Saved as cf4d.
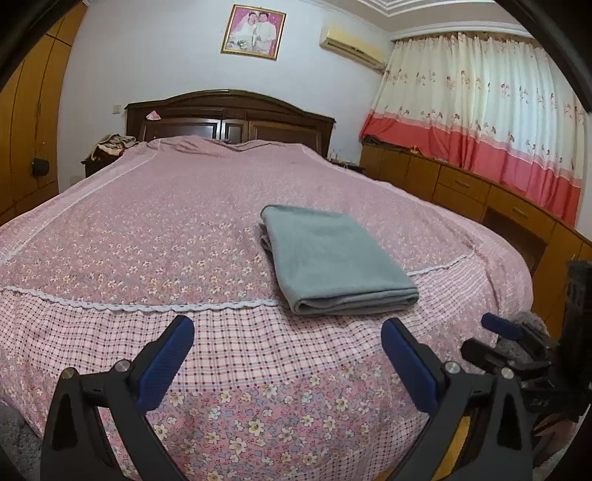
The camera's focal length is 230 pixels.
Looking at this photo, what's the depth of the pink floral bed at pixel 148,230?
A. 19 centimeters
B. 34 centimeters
B. 34 centimeters
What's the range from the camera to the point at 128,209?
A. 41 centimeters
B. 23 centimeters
A. 41 centimeters
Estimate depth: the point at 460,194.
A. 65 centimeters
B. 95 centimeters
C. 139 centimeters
C. 139 centimeters
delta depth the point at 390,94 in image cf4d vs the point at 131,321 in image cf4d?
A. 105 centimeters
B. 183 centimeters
B. 183 centimeters
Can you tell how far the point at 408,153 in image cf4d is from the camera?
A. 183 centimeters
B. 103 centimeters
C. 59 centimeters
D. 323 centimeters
A. 183 centimeters
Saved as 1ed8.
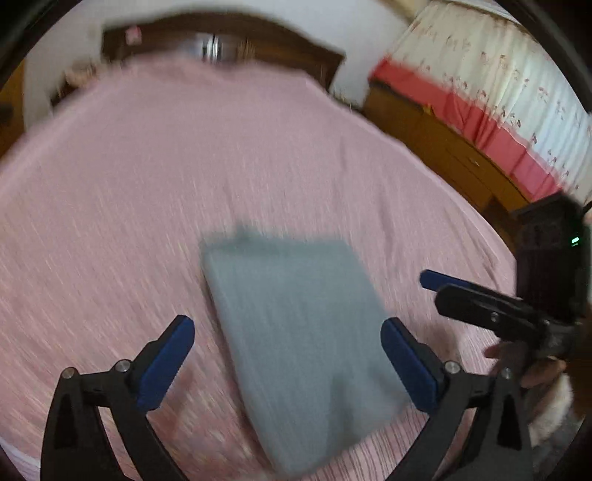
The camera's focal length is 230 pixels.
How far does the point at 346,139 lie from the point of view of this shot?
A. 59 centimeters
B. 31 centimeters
A. 59 centimeters
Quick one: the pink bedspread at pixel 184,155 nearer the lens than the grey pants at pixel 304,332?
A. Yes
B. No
B. No
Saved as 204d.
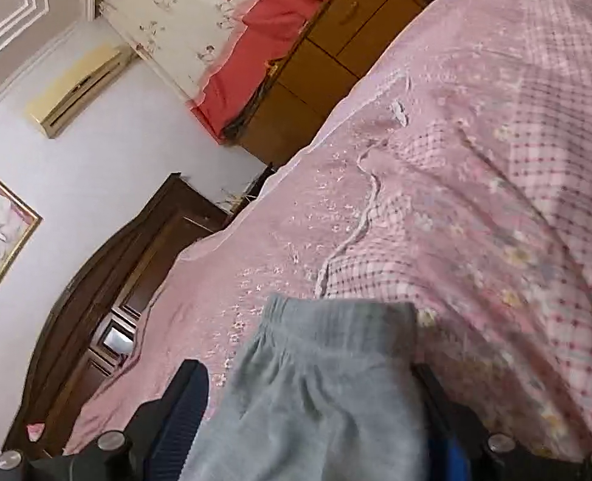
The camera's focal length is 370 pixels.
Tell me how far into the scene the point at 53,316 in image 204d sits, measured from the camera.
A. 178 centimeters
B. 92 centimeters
A. 178 centimeters
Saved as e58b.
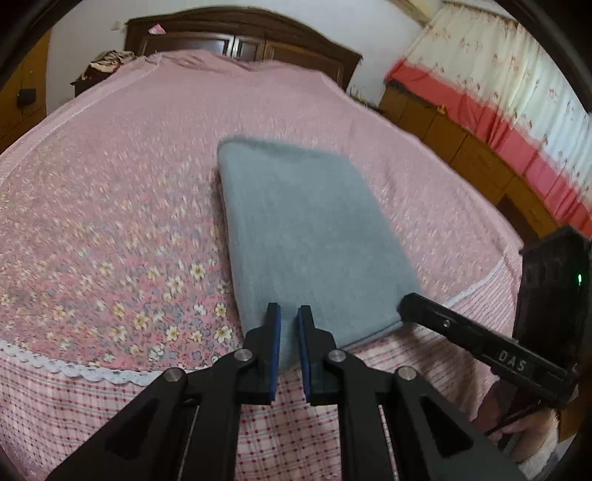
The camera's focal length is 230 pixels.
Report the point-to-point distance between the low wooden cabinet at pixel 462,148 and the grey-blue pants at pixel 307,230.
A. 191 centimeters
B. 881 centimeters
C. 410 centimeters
A. 191 centimeters
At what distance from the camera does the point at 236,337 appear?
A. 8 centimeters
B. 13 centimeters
B. 13 centimeters
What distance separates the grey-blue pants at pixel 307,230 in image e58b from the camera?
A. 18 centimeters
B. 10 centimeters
A. 18 centimeters
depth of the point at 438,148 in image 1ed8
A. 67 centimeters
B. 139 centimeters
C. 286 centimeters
B. 139 centimeters
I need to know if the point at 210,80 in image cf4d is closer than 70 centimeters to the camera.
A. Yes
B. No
B. No
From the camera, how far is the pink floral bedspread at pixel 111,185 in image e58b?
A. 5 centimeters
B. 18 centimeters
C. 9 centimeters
B. 18 centimeters
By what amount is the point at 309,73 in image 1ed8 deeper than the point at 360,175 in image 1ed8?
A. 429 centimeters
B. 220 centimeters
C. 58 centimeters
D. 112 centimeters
D. 112 centimeters
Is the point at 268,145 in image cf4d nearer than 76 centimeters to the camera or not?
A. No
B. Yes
A. No
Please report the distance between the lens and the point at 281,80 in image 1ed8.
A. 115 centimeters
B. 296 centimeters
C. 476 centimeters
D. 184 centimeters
A. 115 centimeters
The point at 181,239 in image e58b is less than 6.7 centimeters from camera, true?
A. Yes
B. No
B. No
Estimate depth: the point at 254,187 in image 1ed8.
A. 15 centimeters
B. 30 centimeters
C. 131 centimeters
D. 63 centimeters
B. 30 centimeters
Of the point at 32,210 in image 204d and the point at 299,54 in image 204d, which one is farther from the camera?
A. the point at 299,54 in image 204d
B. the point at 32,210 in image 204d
B. the point at 32,210 in image 204d
